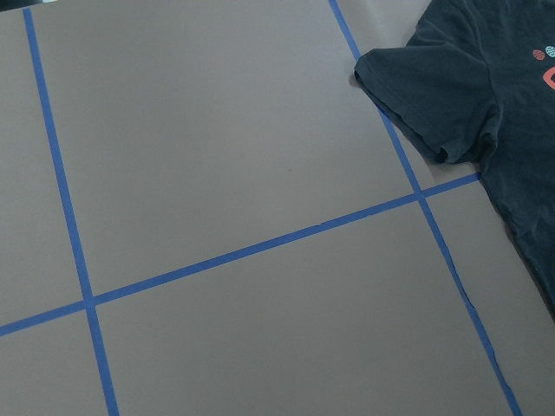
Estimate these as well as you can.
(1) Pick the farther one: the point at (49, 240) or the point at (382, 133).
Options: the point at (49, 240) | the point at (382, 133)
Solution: the point at (382, 133)
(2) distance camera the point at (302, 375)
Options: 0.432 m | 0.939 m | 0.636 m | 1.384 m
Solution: 0.432 m
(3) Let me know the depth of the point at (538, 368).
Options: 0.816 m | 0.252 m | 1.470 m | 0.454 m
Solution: 0.454 m
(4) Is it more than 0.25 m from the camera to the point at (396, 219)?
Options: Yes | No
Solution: Yes
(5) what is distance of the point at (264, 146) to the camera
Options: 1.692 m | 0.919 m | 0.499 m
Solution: 0.499 m
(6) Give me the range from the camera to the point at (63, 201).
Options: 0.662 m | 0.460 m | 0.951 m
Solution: 0.460 m
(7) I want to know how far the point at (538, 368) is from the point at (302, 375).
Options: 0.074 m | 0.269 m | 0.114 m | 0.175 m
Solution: 0.269 m
